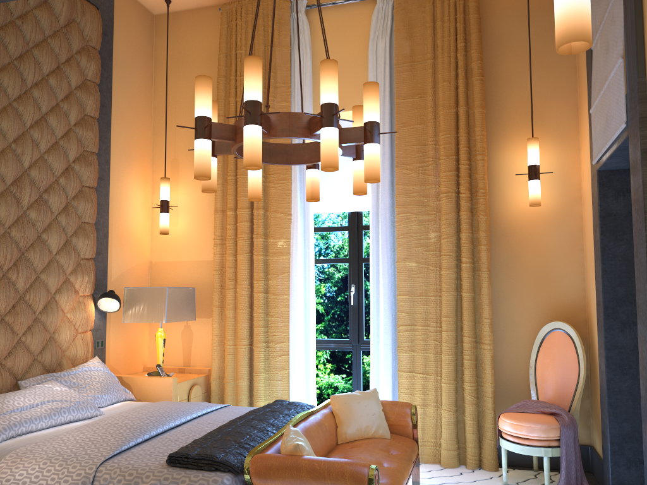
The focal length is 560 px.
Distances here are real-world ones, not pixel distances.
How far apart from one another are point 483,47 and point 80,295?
389 centimetres

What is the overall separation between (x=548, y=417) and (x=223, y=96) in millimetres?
3811

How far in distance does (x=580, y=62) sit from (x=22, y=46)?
4.14 meters

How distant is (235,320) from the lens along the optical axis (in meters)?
4.98

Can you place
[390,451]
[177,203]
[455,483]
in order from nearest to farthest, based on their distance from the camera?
[390,451]
[455,483]
[177,203]

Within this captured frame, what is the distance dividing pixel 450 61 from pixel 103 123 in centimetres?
296

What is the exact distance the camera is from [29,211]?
395cm

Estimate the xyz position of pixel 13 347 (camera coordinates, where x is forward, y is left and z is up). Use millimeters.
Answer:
(3802, 2104, -630)

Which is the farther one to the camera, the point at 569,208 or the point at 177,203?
the point at 177,203

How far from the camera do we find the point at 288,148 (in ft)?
11.2

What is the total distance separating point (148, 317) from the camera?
4646 millimetres

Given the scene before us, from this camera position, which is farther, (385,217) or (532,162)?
(385,217)

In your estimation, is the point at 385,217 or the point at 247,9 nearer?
the point at 385,217

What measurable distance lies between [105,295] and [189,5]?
2.97m

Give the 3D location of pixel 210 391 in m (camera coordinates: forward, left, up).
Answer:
(5.15, 1.04, -1.26)

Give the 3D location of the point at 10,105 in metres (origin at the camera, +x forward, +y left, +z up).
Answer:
(3.82, 2.13, 1.02)

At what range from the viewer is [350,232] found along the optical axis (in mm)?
5178

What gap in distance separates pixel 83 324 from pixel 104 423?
1365 mm

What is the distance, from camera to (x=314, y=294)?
4.94 m

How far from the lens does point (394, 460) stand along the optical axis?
3.27m

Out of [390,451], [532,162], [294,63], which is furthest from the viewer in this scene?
[294,63]

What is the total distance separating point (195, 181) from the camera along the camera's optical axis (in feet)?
17.7

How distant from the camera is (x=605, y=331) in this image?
11.8 ft
